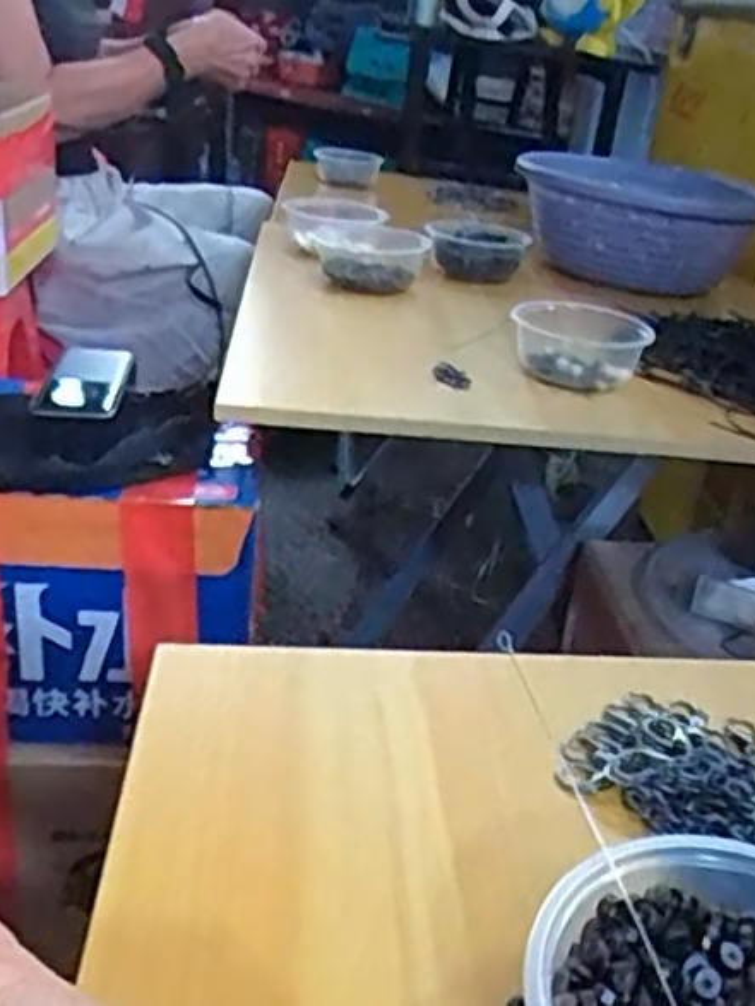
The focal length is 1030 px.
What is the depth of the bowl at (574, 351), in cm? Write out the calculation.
Opposite edges: (509, 314), (653, 342)
Physical size: about 11.9 cm
Size in the image = sqrt((653 - 509)^2 + (342 - 314)^2) = 147 px
Depth = focal length * physical size / size in the image = 1030 * 11.9 / 147 = 83.4 cm
